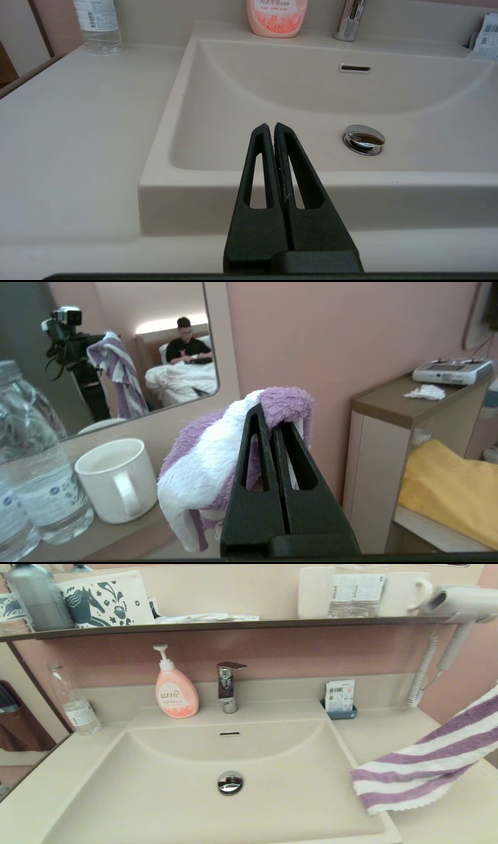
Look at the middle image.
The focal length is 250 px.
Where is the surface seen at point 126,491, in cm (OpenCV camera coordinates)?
(-15.6, 8.6, 31.4)

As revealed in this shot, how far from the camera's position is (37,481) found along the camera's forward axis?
0.302m

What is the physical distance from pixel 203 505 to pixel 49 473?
0.287 m

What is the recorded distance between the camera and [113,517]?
13.78 inches

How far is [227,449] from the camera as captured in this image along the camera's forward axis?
12.9 centimetres

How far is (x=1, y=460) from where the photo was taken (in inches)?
11.20

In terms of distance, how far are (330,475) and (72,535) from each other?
0.743m

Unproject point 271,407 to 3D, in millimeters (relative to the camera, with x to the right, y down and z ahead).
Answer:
(10, -7, 115)

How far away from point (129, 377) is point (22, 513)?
222 millimetres

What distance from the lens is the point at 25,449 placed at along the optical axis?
0.292 m

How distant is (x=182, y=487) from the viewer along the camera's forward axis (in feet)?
0.427

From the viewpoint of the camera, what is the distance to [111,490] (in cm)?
32.7

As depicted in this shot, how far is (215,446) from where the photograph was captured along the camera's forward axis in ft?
0.427

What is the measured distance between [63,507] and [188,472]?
0.968ft

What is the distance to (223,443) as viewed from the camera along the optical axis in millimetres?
130

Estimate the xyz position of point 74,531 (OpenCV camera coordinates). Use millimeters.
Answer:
(-241, 149, 340)
